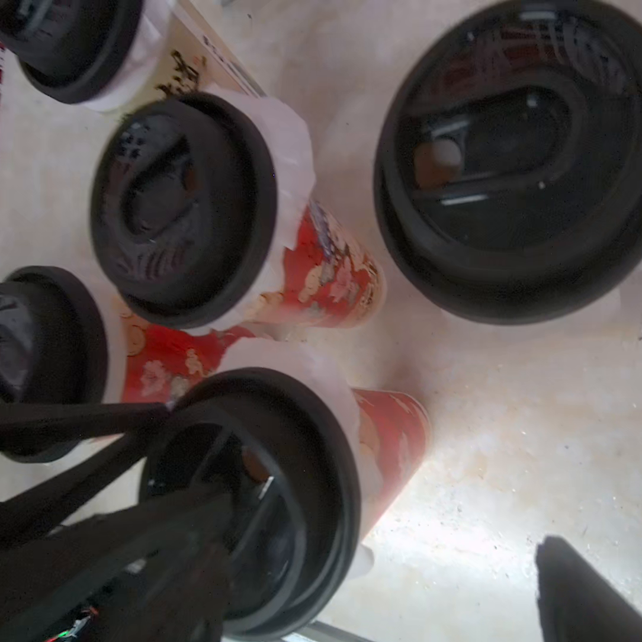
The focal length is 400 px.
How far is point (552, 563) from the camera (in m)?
0.09
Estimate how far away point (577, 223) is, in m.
0.10
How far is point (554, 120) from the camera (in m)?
0.11
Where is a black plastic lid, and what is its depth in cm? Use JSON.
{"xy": [253, 437], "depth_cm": 12.3}
